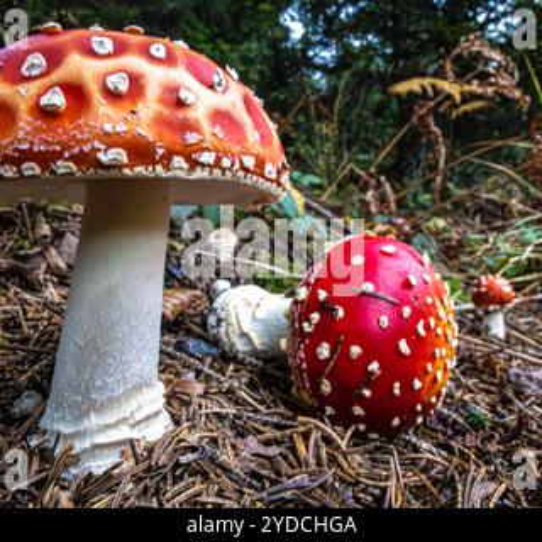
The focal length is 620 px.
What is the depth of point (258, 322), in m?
0.341
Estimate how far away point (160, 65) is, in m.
0.227
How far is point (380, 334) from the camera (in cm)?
28.1
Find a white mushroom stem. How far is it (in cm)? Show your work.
Pixel: (112, 329)
Edge pixels: (95, 471), (129, 180)
Apparent size = √((129 - 95)² + (471 - 180)²) = 293 px
Real size ≈ 12.4 cm
Depth = focal length · real size / apparent size = 620 · 12.4 / 293 = 26.2 cm
